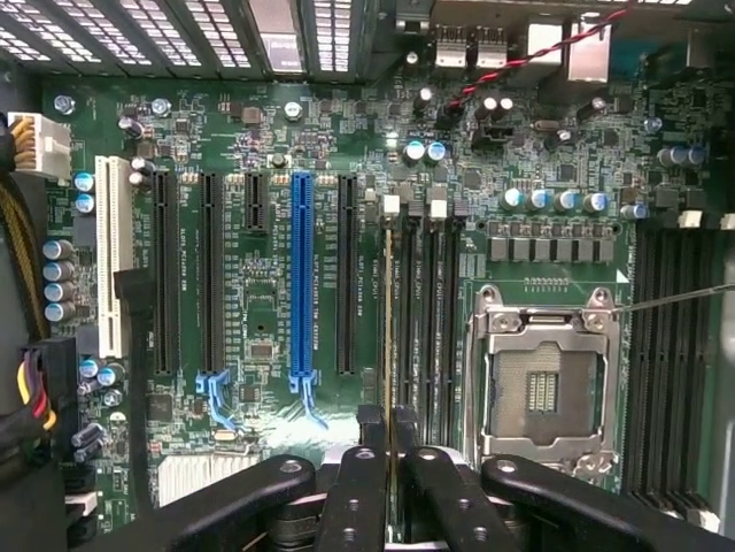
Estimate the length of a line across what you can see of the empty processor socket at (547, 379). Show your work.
True size ~ 6.8 cm
Opposite edges: (483, 378), (618, 381)
Size in the image = sqrt((618 - 483)**2 + (381 - 378)**2) = 135 px
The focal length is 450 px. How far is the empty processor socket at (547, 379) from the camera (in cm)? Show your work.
Depth = focal length * true size / size in the image = 450 * 6.8 / 135 = 22.7 cm
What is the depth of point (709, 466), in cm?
22.8
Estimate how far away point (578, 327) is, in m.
0.217
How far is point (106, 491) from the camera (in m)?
0.212
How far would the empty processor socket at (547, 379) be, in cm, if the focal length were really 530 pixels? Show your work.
Depth = focal length * true size / size in the image = 530 * 6.8 / 135 = 26.7 cm
